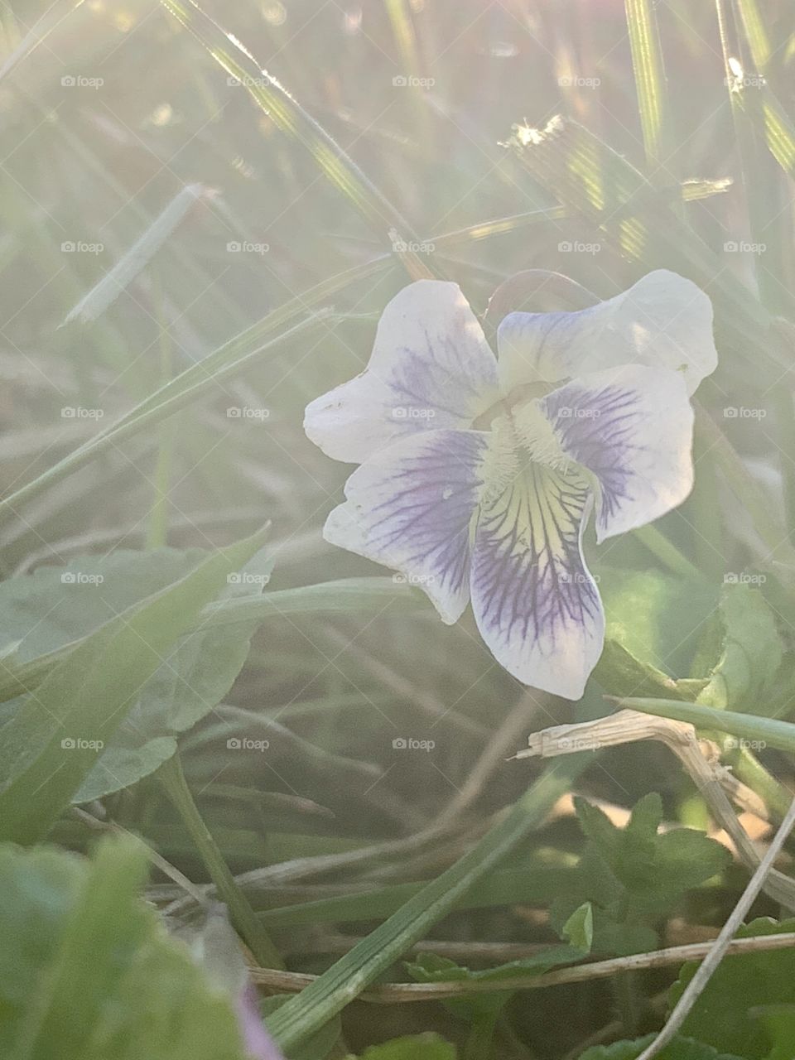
Operator: Estimate the true distance between the blade of green grass @ 421,911 and the purple petal fragment @ 538,582. In meters, please.
Robot: about 0.021 m
Operator: Depth reading at the blade of green grass @ 421,911? In meters, please.
Robot: about 0.083 m
Operator: Roughly how far is the flower center @ 521,449 from the clover-like leaf @ 635,874 in the actual scene? In meters, please.
Robot: about 0.026 m
Operator: For this image, determine the depth of the purple petal fragment @ 538,582. In meters, please.
Robot: about 0.084 m
Operator: Estimate how far from the lens the flower center is. In meters, please.
Robot: about 0.084 m
Operator: How far does the camera sit from the clover-like leaf @ 635,874? In meters, please.
Robot: about 0.081 m
Operator: How far is the point at 496,397 from where the picture was taken? In meters, please.
Robot: about 0.083 m
